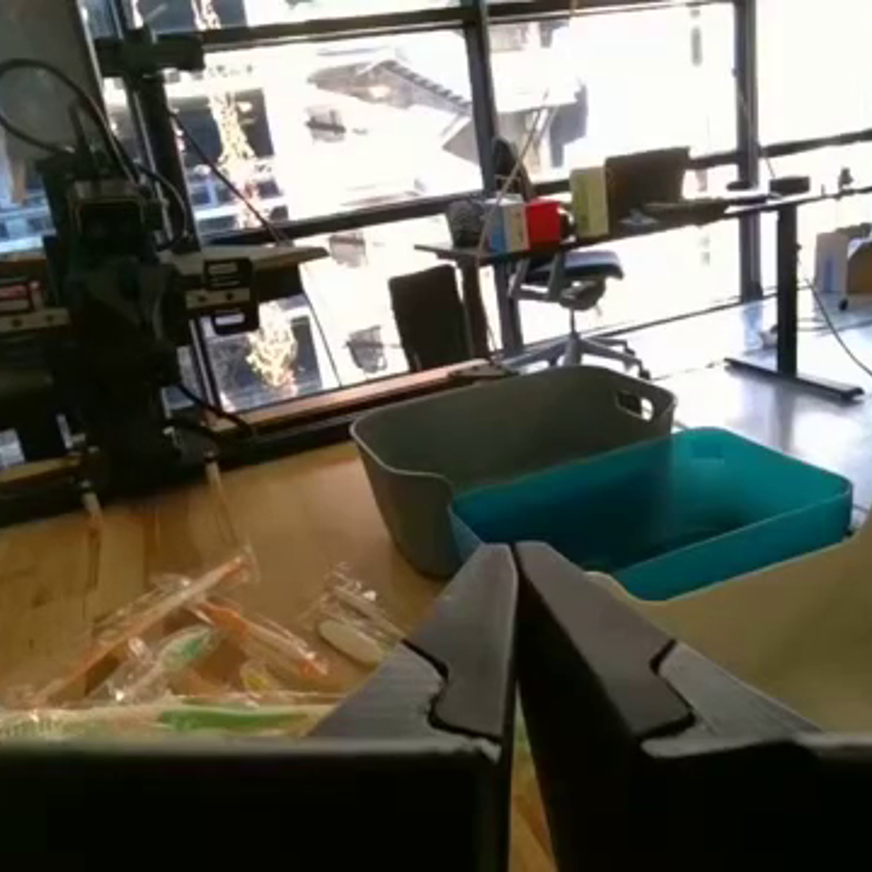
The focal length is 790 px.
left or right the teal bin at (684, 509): right
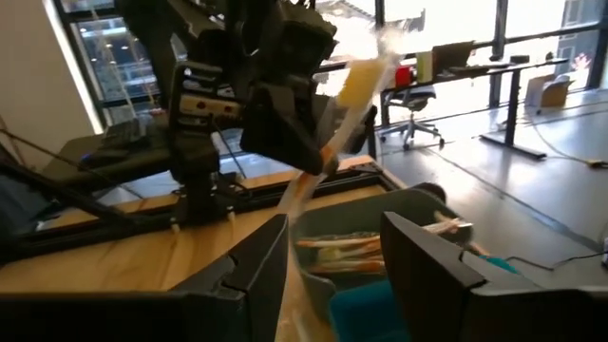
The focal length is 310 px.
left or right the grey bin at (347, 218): right
